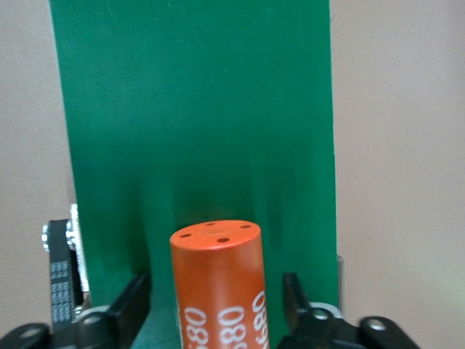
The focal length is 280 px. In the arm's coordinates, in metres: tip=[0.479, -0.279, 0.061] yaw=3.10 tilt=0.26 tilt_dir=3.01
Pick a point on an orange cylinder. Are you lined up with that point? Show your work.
Orange cylinder: at (216, 256)
Spot straight below the gripper: (217, 284)
Offset right in the picture ≈ -0.008 m
Offset up in the picture ≈ 0.036 m
Picture right, in the arm's axes = (cos(yaw), sin(yaw)) = (cos(3.10), sin(3.10)) = (-0.999, 0.042)
Picture up, in the arm's axes = (-sin(yaw), cos(yaw)) = (-0.042, -0.999)
Move = offset right * picture right + offset up * picture up = -0.008 * (-0.999, 0.042) + 0.036 * (-0.042, -0.999) = (0.006, -0.036) m
Target = tip + move = (0.479, -0.279) + (0.006, -0.036) = (0.485, -0.315) m
Length of the move = sqrt(0.006^2 + (-0.036)^2) = 0.036 m
Lined up (within 0.02 m)? 0.036 >= 0.02, so no
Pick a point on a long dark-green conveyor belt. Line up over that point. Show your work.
Long dark-green conveyor belt: at (199, 108)
Spot straight below the gripper: (217, 284)
Offset right in the picture ≈ -0.007 m
Offset up in the picture ≈ 0.101 m
Picture right, in the arm's axes = (cos(yaw), sin(yaw)) = (cos(3.10), sin(3.10)) = (-0.999, 0.042)
Picture up, in the arm's axes = (-sin(yaw), cos(yaw)) = (-0.042, -0.999)
Move = offset right * picture right + offset up * picture up = -0.007 * (-0.999, 0.042) + 0.101 * (-0.042, -0.999) = (0.003, -0.101) m
Target = tip + move = (0.479, -0.279) + (0.003, -0.101) = (0.482, -0.380) m
Length of the move = sqrt(0.003^2 + (-0.101)^2) = 0.101 m
Lined up before the move (within 0.02 m)? 0.101 >= 0.02, so no
